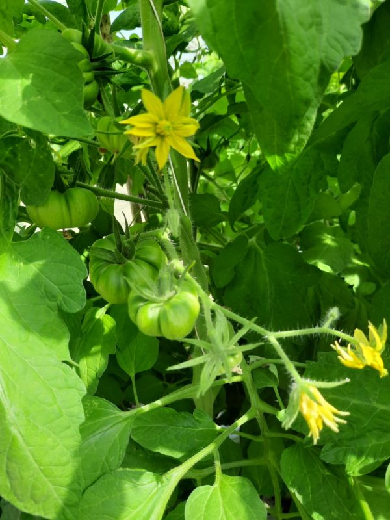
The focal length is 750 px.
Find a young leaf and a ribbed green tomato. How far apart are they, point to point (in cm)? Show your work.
Young leaf: at (102, 439), depth ≈ 39.6 cm
Ribbed green tomato: at (125, 271), depth ≈ 37.2 cm
Difference in the image plane ≈ 9.0 cm
Depth difference = 39.6 − 37.2 = 2.4 cm
Total distance = √(difference in the image plane² + depth difference²) = √(9.0² + 2.4²) = 9.3 cm
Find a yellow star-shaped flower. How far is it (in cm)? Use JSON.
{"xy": [164, 126], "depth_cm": 32.0}
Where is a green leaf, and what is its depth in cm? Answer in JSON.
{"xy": [272, 286], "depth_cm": 48.5}
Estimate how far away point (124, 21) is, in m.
0.47
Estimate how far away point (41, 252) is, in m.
0.37
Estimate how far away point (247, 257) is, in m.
0.50
